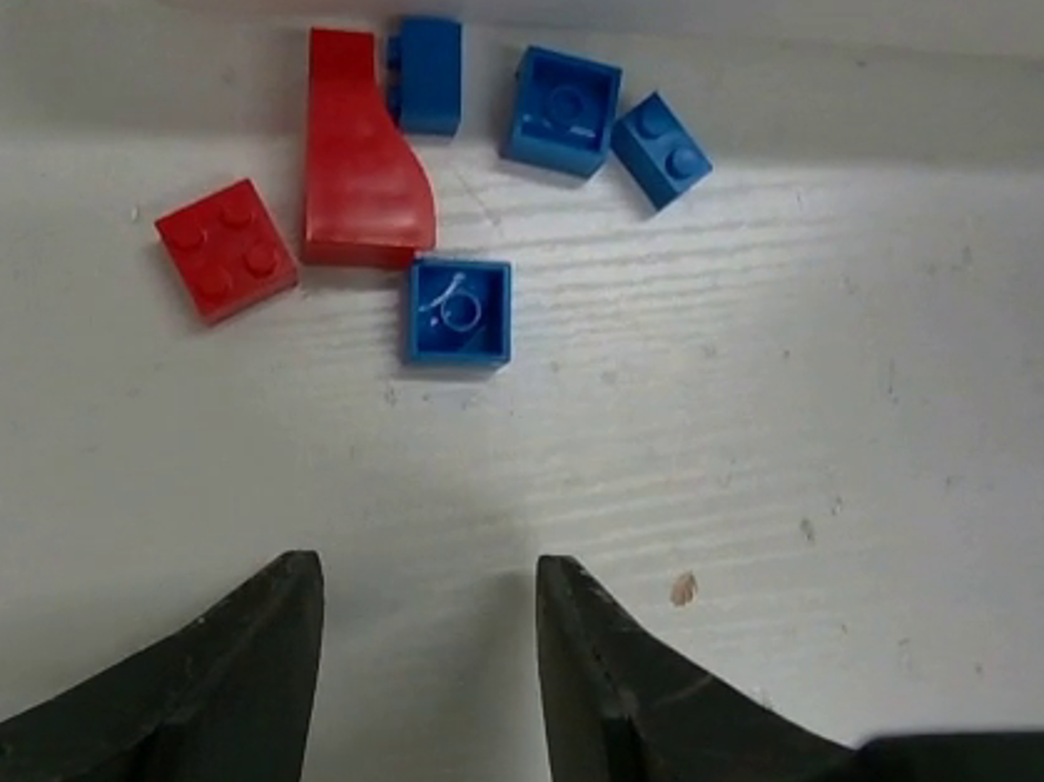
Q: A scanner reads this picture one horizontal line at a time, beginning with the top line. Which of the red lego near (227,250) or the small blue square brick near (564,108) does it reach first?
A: the small blue square brick
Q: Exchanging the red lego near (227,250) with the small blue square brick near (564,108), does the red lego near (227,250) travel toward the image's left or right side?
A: right
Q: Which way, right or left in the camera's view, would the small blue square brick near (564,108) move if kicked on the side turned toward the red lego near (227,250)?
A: right
